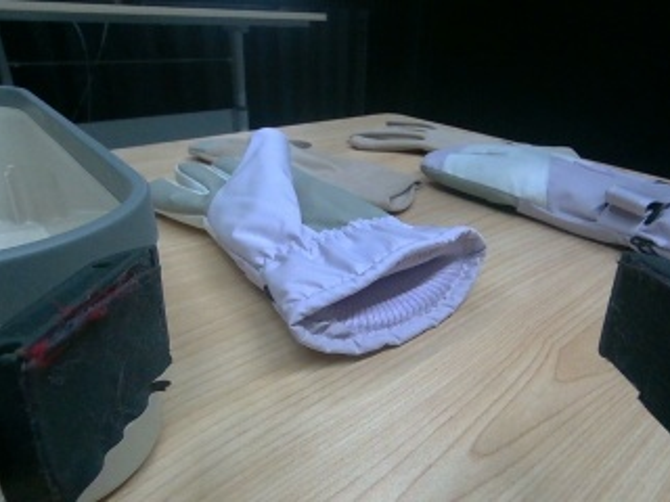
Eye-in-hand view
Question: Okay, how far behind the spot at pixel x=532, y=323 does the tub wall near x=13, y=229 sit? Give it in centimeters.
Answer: approx. 7.2 centimetres

